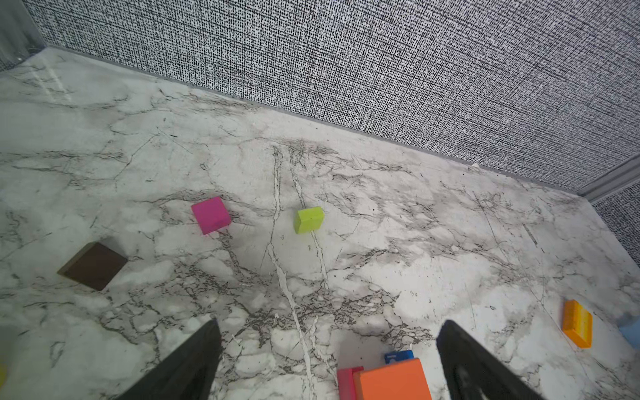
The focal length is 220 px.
What planar move lines the claw up with the blue block at pixel column 396, row 354, no forward motion? Roughly is fine.
66mm to the right, 128mm down
I need to know whether the magenta cube at pixel column 210, row 211 is less than 89mm from the hand's fingertips.
no
How far is the orange block at pixel column 578, row 318 beyond where the jaws currently end, along the gripper axis? Roughly is fine.
153mm
Right or left: which way to slide the gripper toward the orange block at pixel column 578, row 318?
right
How far from the tips of my gripper is the brown cube at pixel column 96, row 263? Roughly is fine.
221mm
What forward advance puts the fingertips level with the blue block at pixel column 396, row 354? Roughly is fine.
70mm
